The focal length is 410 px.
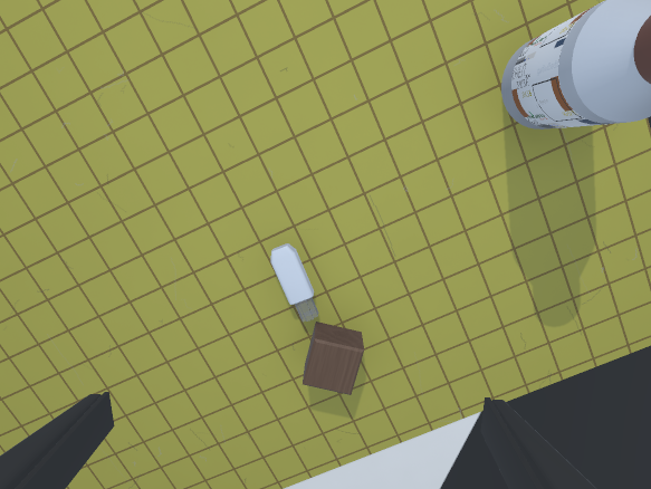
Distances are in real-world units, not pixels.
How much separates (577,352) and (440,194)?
15.4cm

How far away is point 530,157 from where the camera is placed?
262mm

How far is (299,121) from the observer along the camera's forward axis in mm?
260

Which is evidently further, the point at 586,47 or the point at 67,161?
the point at 67,161

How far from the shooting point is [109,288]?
11.30 inches

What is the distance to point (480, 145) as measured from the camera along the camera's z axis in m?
0.261

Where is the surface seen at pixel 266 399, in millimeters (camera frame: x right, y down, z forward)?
(-44, 115, 305)

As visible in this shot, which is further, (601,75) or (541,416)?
(541,416)

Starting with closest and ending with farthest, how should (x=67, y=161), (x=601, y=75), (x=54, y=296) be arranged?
(x=601, y=75) < (x=67, y=161) < (x=54, y=296)

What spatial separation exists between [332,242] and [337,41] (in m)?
0.123

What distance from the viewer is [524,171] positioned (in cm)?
26.4

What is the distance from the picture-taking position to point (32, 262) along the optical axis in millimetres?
284

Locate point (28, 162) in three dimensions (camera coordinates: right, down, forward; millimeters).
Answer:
(-189, -52, 268)

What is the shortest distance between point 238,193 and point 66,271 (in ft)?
0.431

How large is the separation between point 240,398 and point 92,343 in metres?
0.113

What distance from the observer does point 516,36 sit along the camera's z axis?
9.71 inches

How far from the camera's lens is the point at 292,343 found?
0.295 m
